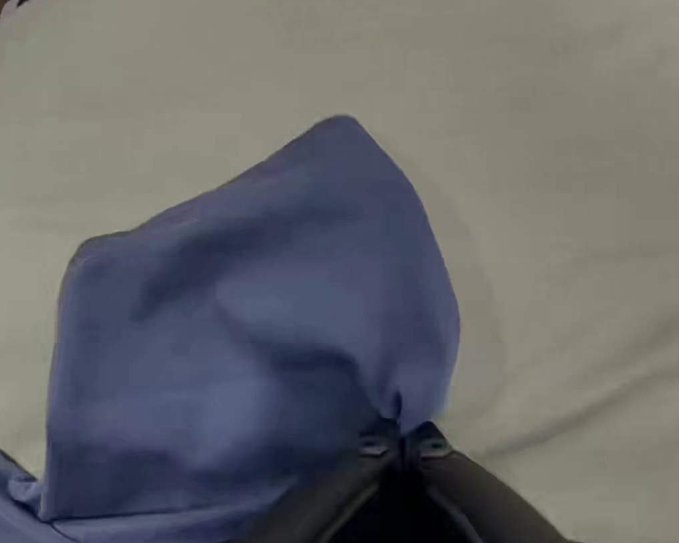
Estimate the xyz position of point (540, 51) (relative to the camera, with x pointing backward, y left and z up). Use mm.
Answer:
(-201, -129, 148)

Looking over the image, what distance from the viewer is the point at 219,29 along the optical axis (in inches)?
9.72

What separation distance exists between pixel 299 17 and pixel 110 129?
157mm

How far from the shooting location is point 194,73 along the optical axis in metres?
0.23

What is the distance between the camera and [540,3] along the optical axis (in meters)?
0.21

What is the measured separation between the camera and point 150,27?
27.8 cm

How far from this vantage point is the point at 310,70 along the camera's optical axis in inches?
8.49

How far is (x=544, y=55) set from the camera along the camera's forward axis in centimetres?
20.0

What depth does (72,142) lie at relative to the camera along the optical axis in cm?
23.6

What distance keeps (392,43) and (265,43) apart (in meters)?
0.09

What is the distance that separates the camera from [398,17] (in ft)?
0.73

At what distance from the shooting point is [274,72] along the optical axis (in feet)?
0.72

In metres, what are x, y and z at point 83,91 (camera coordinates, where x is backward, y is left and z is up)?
(-0.256, 0.224, 0.147)

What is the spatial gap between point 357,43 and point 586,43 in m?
0.17

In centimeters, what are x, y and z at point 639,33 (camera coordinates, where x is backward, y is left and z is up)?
(-20.0, -23.5, 19.5)
